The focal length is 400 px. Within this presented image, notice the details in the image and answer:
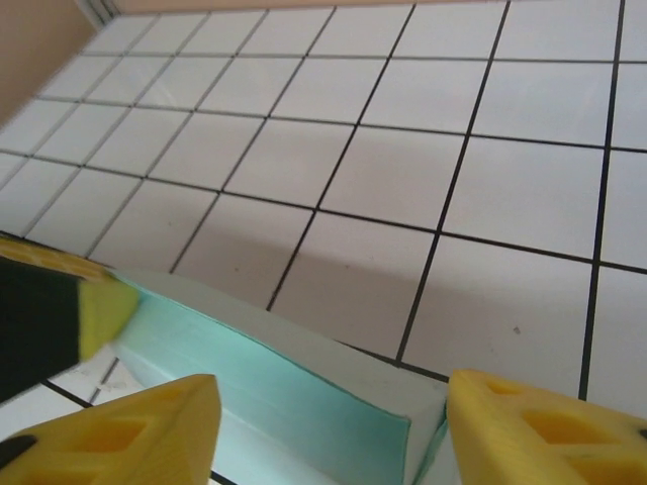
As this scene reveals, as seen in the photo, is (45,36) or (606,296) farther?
(45,36)

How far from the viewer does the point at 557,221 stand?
27.2 centimetres

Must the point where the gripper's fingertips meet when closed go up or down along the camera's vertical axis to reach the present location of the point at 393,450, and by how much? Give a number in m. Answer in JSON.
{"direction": "down", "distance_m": 0.021}

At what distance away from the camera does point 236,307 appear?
0.172 m

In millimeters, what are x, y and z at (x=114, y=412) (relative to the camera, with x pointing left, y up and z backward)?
(38, -30, -72)

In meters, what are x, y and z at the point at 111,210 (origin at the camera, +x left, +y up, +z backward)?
(0.211, 0.036, -0.396)

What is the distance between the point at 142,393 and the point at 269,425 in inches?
2.36

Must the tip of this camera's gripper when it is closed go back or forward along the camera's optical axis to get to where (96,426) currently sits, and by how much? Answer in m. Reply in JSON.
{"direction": "back", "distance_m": 0.023}

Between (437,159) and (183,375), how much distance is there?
0.258 meters

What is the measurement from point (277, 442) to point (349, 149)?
27.8cm

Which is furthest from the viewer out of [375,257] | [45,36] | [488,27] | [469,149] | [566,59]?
[45,36]

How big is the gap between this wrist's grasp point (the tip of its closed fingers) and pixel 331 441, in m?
0.033

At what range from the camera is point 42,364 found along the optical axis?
14.8 cm

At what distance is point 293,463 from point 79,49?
2.404ft

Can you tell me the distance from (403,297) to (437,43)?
11.22 inches

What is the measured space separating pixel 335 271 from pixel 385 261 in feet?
0.123

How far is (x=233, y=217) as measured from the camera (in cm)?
34.9

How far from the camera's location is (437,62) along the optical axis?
0.392 m

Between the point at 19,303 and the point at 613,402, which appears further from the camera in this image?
the point at 613,402

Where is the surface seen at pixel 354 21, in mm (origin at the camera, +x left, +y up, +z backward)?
(-37, 265, -467)

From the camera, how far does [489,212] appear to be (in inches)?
11.36

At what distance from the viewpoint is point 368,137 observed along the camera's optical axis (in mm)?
360

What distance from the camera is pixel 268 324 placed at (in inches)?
6.31

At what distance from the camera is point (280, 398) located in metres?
0.129

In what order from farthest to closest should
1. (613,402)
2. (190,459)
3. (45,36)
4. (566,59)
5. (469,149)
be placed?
(45,36) → (566,59) → (469,149) → (613,402) → (190,459)

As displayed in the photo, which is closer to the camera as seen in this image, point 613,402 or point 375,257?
point 613,402

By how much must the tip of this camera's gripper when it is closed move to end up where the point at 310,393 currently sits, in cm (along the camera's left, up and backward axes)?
(0.6, -1.1, -3.0)
